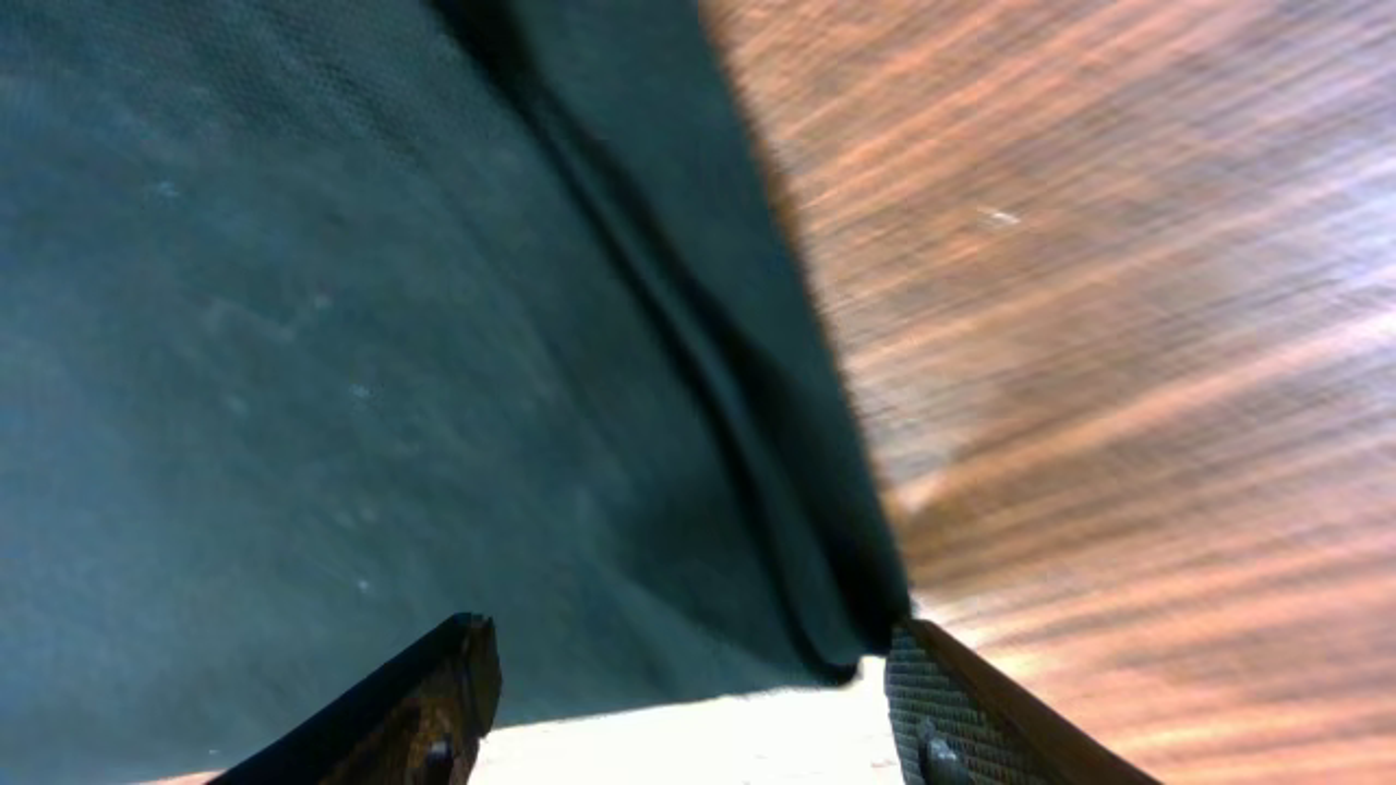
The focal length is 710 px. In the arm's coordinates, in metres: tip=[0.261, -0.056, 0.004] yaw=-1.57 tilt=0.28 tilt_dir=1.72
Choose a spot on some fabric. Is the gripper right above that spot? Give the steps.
Fabric: at (419, 382)
Spot straight below the gripper: (718, 574)
Error right in the image ≈ -0.048 m
Error up in the image ≈ 0.026 m
Image right, in the arm's axes = (cos(yaw), sin(yaw)) = (cos(-1.57), sin(-1.57)) = (0.001, -1.000)
Image up, in the arm's axes = (-sin(yaw), cos(yaw)) = (1.000, 0.001)
Move = error right · image right + error up · image up = -0.048 · (0.001, -1.000) + 0.026 · (1.000, 0.001) = (0.026, 0.048) m
New position = tip + move = (0.261, -0.056) + (0.026, 0.048) = (0.287, -0.008) m
Distance to move = √(0.026² + 0.048²) = 0.055 m
Lined up (within 0.02 m)? 0.055 ≥ 0.02, so no
